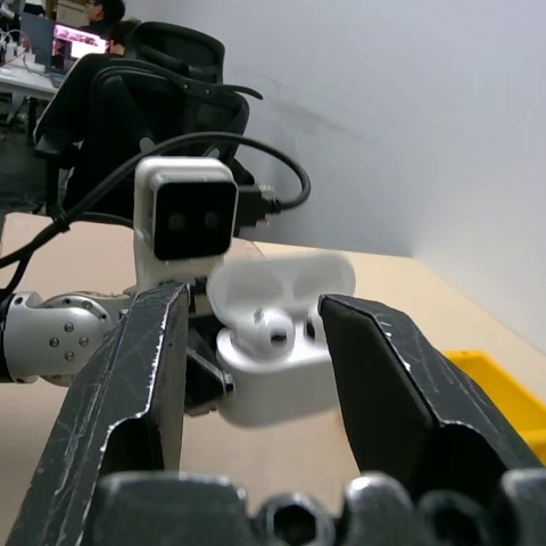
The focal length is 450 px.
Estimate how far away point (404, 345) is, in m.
0.071
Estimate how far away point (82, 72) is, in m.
1.282
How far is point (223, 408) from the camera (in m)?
0.170
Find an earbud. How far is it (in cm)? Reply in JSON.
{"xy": [266, 336], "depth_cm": 16.3}
